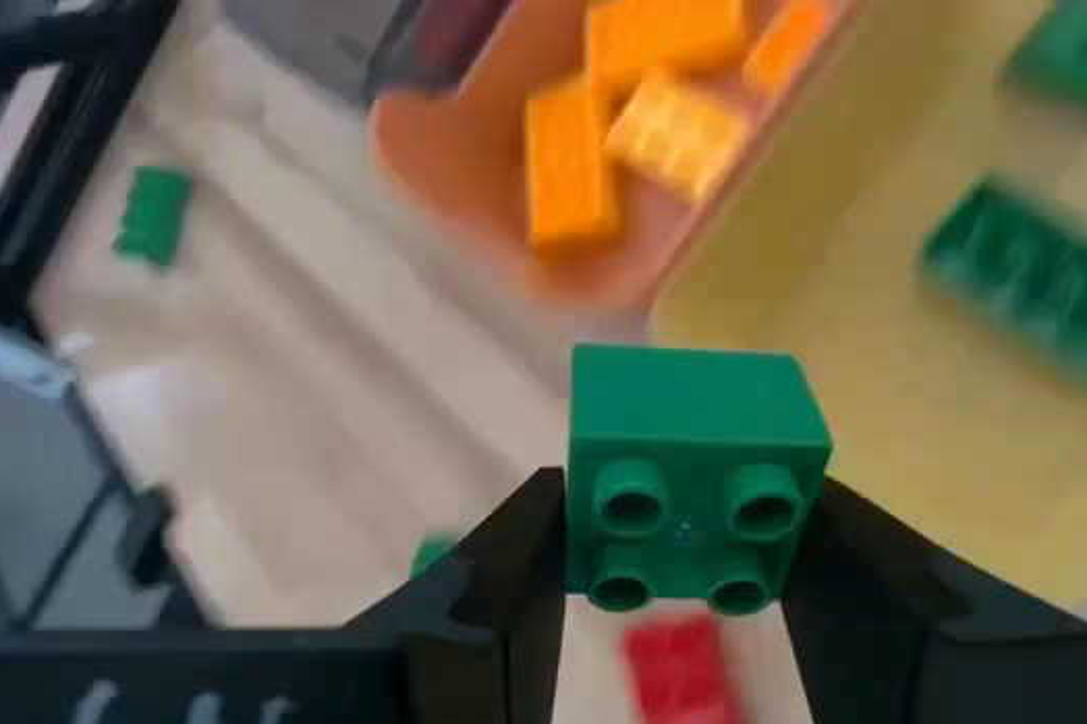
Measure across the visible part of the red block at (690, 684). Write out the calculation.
Actual span ≈ 3.1 cm
Endpoints: (638, 698), (724, 676)
Apparent span = √((724 − 638)² + (698 − 676)²) = 89 px
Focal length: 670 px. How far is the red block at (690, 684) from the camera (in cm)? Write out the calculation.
Depth = focal length × actual span / apparent span = 670 × 3.1 / 89 = 23.3 cm
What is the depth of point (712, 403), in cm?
8.4
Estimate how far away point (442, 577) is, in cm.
6.8
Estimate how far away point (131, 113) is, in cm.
49.1
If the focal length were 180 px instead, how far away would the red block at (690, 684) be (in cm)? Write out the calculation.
Depth = focal length × actual span / apparent span = 180 × 3.1 / 89 = 6.3 cm
